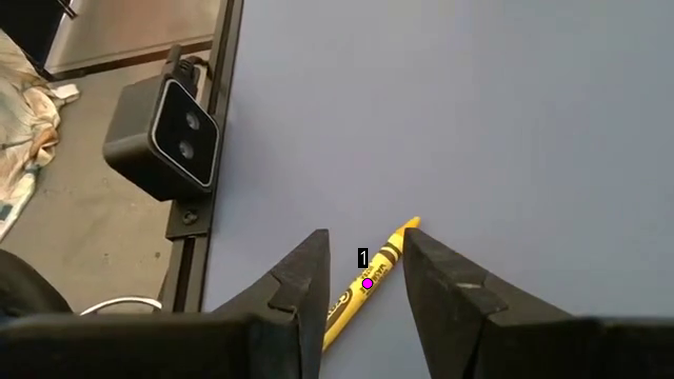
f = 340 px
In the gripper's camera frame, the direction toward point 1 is down.
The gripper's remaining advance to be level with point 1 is 24 mm.
